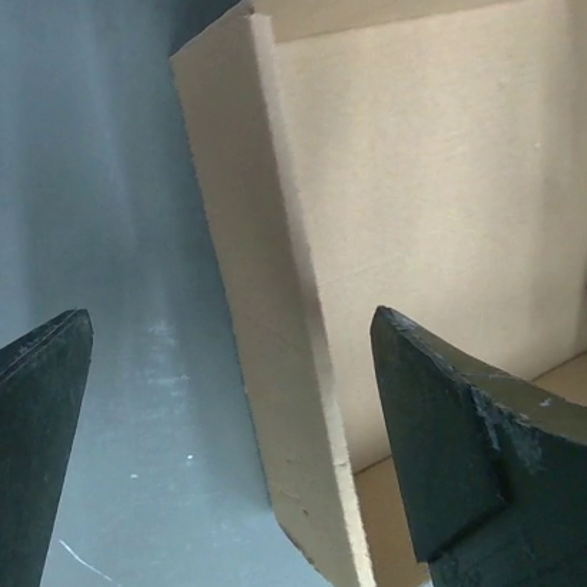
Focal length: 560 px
[request] How far do the arm's fingertips sit from the box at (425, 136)? Measure in inches. Round it.
[reply] Approximately 5 inches.
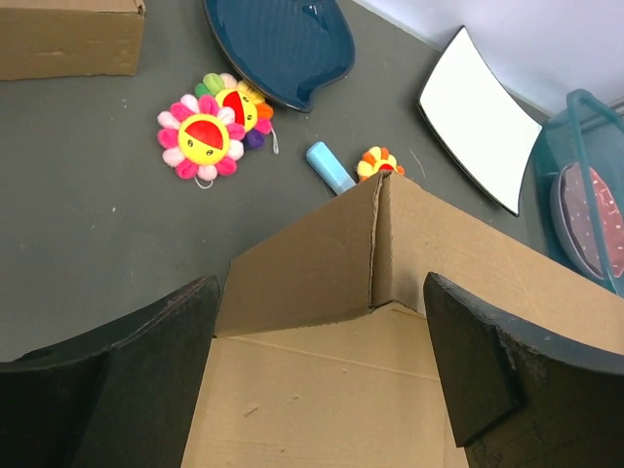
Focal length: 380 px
[request] How far do the arm's fingertips sit from the box at (51, 38)? Measure in inches. Round it.
[reply] Approximately 9 inches.
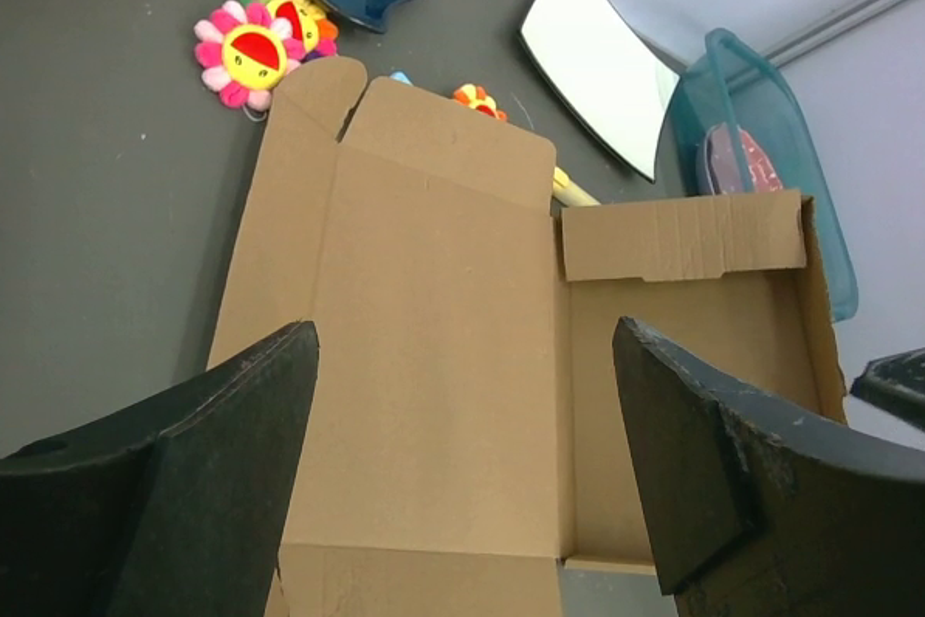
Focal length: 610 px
[request] How far do the arm's fingertips sit from the box at (467, 462)? Measure in inches. Round it.
[reply] Approximately 11 inches.
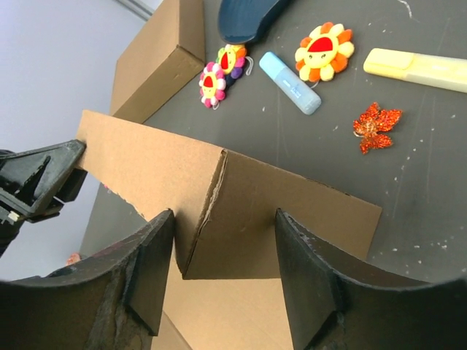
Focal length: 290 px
[request] How far do the arm's fingertips sit from the paper box at (224, 195)? Measure in inches. Round it.
[reply] Approximately 1 inch.
